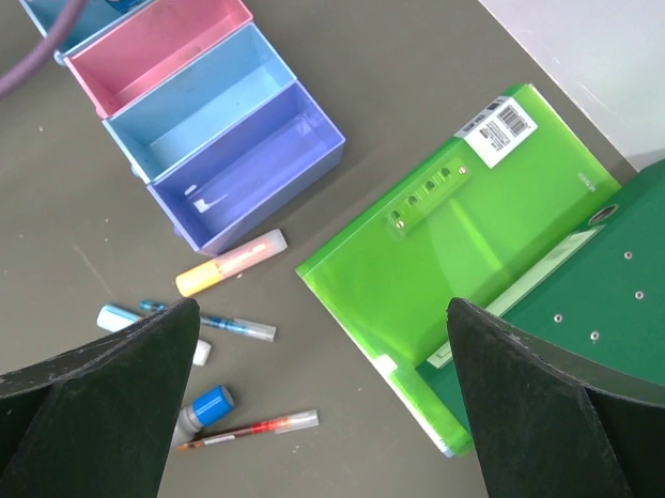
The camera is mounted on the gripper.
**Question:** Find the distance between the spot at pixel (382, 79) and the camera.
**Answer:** 461 mm

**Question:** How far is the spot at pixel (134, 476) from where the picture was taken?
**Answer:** 100 mm

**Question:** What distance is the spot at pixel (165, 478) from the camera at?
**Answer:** 410 mm

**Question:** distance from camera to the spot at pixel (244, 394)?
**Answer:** 419 mm

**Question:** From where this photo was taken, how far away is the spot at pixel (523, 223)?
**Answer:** 434 mm

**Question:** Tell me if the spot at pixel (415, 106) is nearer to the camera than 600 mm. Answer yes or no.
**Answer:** yes

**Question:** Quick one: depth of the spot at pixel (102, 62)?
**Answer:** 414 mm

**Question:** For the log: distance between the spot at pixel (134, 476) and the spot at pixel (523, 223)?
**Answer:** 423 mm

